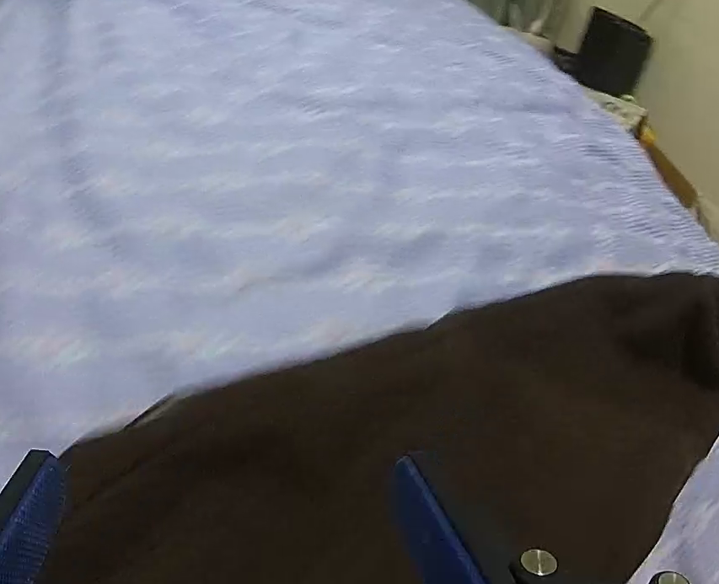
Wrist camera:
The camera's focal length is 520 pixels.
The estimated depth of the spot at pixel [424, 336] from the camera is 33.8 centimetres.
From the viewpoint of this photo, the spot at pixel [371, 423] is 27.5 centimetres away.
The front-to-back separation from the spot at pixel [242, 333] back to the spot at pixel [359, 239] is 8.7 centimetres.
The distance between the lens and the spot at pixel [534, 573] is 7.5 centimetres.
From where the picture was taken, the spot at pixel [20, 139] is about 37.2 centimetres away.
